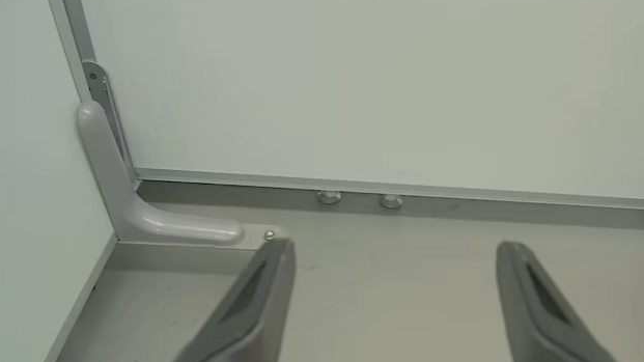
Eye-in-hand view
**Looking at this photo, what's the depth of point 230,242? Tell me briefly.**
I'd estimate 657 mm.

**the depth at point 110,101? Tell me briefly.**
Maybe 686 mm.

**From where this photo was taken, how far away is point 230,172? Tell me briefly.**
Its depth is about 757 mm.

**depth from camera for point 16,334
Tell me briefly.**
It's 459 mm away.

**camera to point 134,11 distance pls
Tell me briefly.**
The camera is 624 mm from point 134,11.

**what is distance of point 75,300 to the camera
Tell me briefly.**
Its depth is about 557 mm.

**depth from camera for point 240,8
Tell me briefly.**
614 mm, roughly.

**What's the spatial distance between point 16,334 and point 134,11? Tell me briefly.**
Roughly 371 mm.

